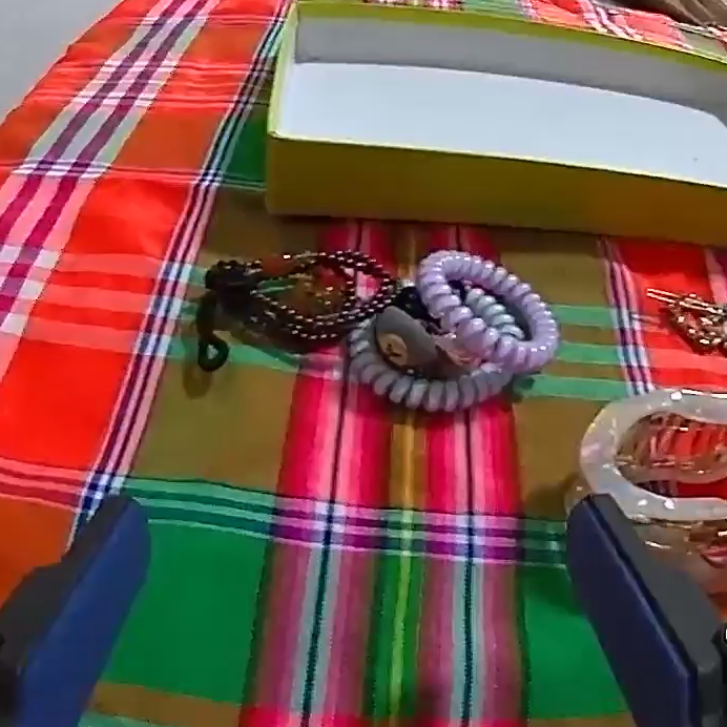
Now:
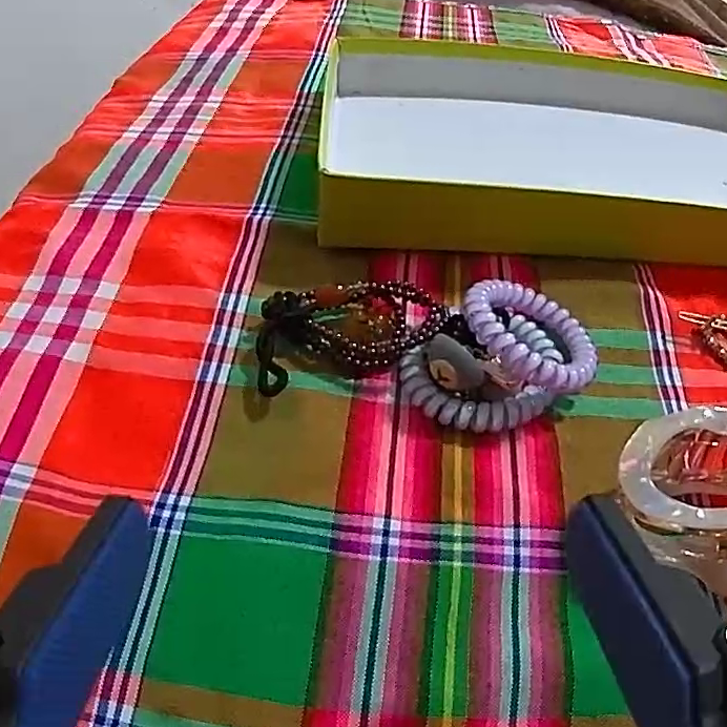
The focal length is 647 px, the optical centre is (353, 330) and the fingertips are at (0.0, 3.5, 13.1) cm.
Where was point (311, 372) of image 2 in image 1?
[254, 345]
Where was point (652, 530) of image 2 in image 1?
[628, 521]
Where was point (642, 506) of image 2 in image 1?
[611, 495]
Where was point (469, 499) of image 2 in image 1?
[419, 483]
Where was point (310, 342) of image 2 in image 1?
[254, 314]
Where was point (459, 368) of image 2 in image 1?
[411, 343]
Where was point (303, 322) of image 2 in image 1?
[247, 292]
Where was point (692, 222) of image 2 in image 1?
[662, 196]
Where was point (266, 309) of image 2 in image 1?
[209, 279]
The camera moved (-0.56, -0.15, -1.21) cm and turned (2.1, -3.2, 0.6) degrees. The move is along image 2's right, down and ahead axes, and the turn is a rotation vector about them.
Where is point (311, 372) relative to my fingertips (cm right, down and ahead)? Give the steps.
Same point in image 1: (254, 345)
Lens distortion: small
Corrected for the turn = (254, 345) rotated by (-2.1, 3.2, -0.6) degrees = (291, 369)
Shift in x = 291 - 311 = -20 px
Pixels from centre = 291 - 353 = -62 px
Depth = (focal length * move right - pixels from centre * move ahead) / shift = (647 * (-0.56) - (-62) * (-1.21)) / (-20) = (-362.32 - 75.02) / (-20) = -437.34 / (-20) = 21.9 cm
Right of the camera = (x - centre x) * depth / focal length = (311 - 353) * 21.9 / 647 = -1.4 cm
Down from the camera = (y - centre y) * depth / focal length = (372 - 330) * 21.9 / 647 = 1.4 cm
From the fingertips = (right, down, depth) - fingertips = (-1.4, 1.4, 21.9) - (0.0, 3.5, 13.1) = (-1.4, -2.1, 8.8) cm
Would closing now pinch that exact spot? no
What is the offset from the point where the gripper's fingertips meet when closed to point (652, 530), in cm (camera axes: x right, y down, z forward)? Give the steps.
Same point in image 1: (628, 521)
Lens distortion: too large to triangulate
Estimated depth ~ 15.4 cm
Right of the camera ~ 8.0 cm
Down from the camera ~ 5.3 cm
From the fingertips = (right, down, depth) - fingertips = (8.0, 5.3, 15.4) - (0.0, 3.5, 13.1) = (8.0, 1.8, 2.3) cm
Would closing now pinch that exact spot? no
